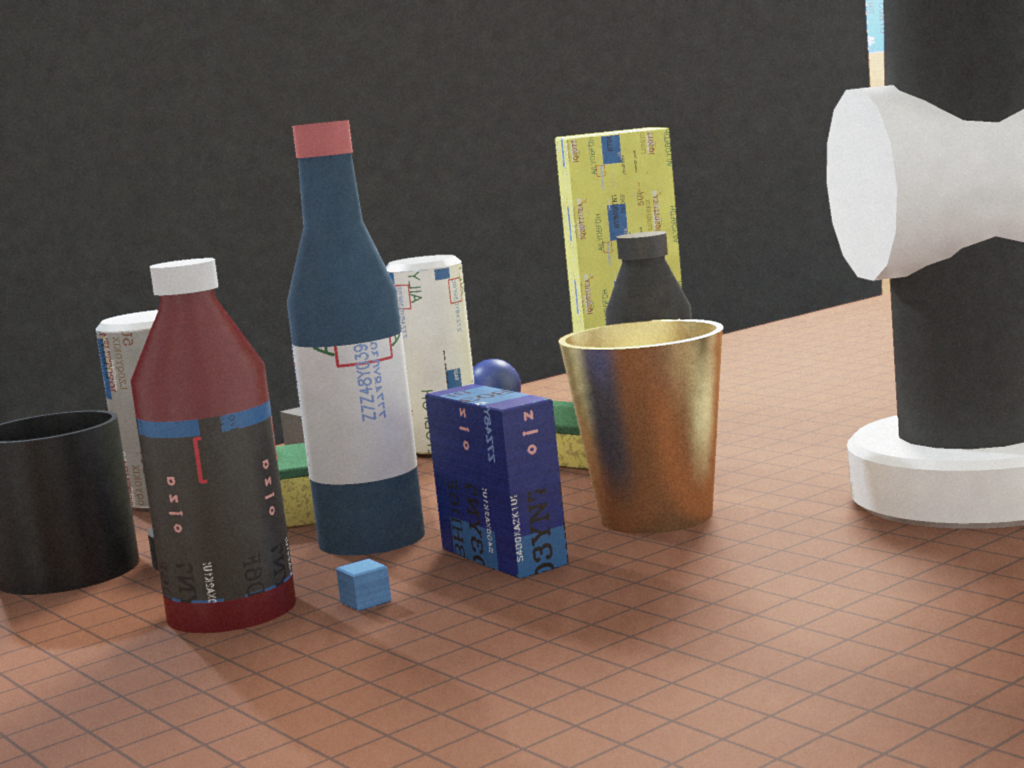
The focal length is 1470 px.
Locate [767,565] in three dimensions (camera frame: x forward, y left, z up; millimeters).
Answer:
(710, -123, -88)

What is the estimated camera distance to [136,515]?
0.935 meters

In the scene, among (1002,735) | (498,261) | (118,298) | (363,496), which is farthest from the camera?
(498,261)

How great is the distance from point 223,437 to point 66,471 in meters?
0.142

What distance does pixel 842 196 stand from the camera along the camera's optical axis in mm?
780

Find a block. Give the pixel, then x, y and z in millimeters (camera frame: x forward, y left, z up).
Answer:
(363,584), at (703, 71, -96)

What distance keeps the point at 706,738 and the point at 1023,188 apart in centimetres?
34.1

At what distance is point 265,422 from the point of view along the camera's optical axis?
2.297 feet

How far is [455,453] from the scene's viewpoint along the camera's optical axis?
75.8cm

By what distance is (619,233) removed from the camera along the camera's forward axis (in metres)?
0.997

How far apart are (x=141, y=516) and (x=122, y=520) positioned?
12.6 cm

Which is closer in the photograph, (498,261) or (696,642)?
(696,642)

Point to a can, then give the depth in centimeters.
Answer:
(432, 333), 98.9 centimeters

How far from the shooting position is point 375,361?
0.782m

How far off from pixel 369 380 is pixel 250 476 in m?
0.112

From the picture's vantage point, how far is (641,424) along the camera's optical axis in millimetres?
763

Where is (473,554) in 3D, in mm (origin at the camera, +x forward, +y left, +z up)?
(762, 20, -88)

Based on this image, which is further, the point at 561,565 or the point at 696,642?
the point at 561,565

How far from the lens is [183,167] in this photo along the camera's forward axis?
4.544 ft
